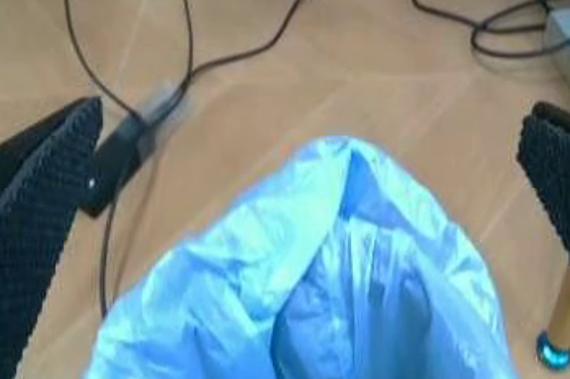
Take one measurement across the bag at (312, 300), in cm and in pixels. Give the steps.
Actual size ≈ 23.9 cm
Edges: (116, 303), (495, 299)
Apparent size = √((495 - 116)² + (303 - 299)²) = 379 px
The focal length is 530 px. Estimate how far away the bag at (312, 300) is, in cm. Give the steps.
Distance from the camera = focal length · actual size / apparent size = 530 · 23.9 / 379 = 33.4 cm
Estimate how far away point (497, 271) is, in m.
0.604
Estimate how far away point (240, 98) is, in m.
0.832
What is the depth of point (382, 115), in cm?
77.7
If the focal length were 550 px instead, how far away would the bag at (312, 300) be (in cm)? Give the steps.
Distance from the camera = focal length · actual size / apparent size = 550 · 23.9 / 379 = 34.7 cm
